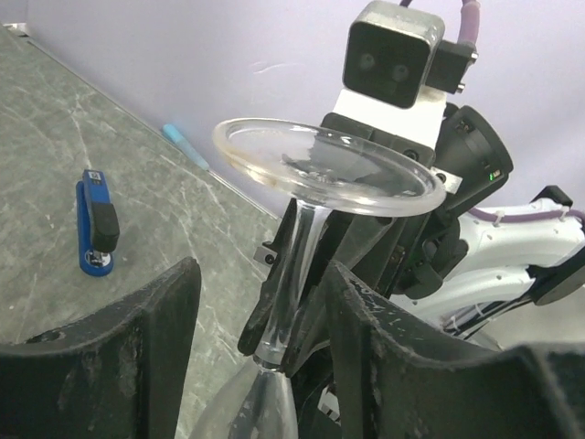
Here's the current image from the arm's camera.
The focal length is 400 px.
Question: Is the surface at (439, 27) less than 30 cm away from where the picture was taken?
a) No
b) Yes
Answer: b

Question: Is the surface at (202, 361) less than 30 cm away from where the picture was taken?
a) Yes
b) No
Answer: b

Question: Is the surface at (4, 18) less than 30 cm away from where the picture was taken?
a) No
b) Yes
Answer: a

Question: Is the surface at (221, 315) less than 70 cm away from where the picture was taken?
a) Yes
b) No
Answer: a

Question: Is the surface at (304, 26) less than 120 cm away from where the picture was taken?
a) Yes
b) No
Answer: a

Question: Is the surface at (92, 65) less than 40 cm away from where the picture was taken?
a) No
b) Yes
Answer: a

